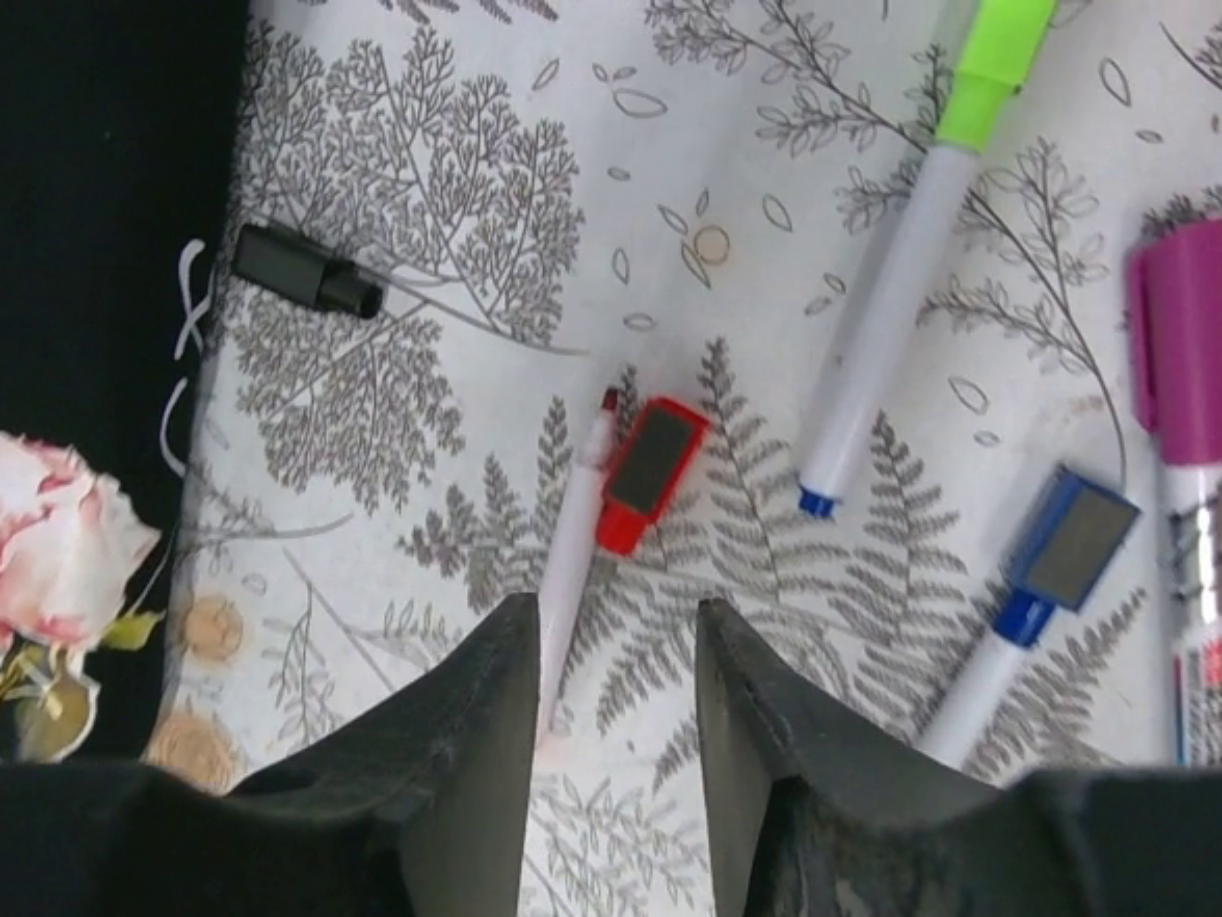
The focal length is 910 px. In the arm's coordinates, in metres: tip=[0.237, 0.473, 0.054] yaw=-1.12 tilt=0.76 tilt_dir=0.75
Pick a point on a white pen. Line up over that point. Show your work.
White pen: pixel (578, 508)
Where the gripper would land: (681, 552)
Error right in the image ≈ -0.022 m
Error up in the image ≈ 0.010 m
Image right, in the arm's axes = (cos(yaw), sin(yaw)) = (cos(-1.12), sin(-1.12)) = (0.436, -0.900)
Image up, in the arm's axes = (-sin(yaw), cos(yaw)) = (0.900, 0.436)
Move = error right × image right + error up × image up = -0.022 × (0.436, -0.900) + 0.010 × (0.900, 0.436) = (-0.001, 0.024) m
Goal = tip + move = (0.237, 0.473) + (-0.001, 0.024) = (0.236, 0.497) m
Length of the move = √((-0.001)² + 0.024²) = 0.024 m
Lined up before moving (within 0.02 m)? 0.024 ≥ 0.02, so no
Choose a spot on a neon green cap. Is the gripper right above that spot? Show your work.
Neon green cap: pixel (1000, 46)
Where the gripper would land: (681, 552)
Error right in the image ≈ 0.058 m
Error up in the image ≈ 0.094 m
Image right, in the arm's axes = (cos(yaw), sin(yaw)) = (cos(-1.12), sin(-1.12)) = (0.436, -0.900)
Image up, in the arm's axes = (-sin(yaw), cos(yaw)) = (0.900, 0.436)
Move = error right × image right + error up × image up = 0.058 × (0.436, -0.900) + 0.094 × (0.900, 0.436) = (0.110, -0.011) m
Goal = tip + move = (0.237, 0.473) + (0.110, -0.011) = (0.347, 0.462) m
Length of the move = √(0.110² + (-0.011)²) = 0.111 m
Lined up (within 0.02 m)? 0.111 ≥ 0.02, so no
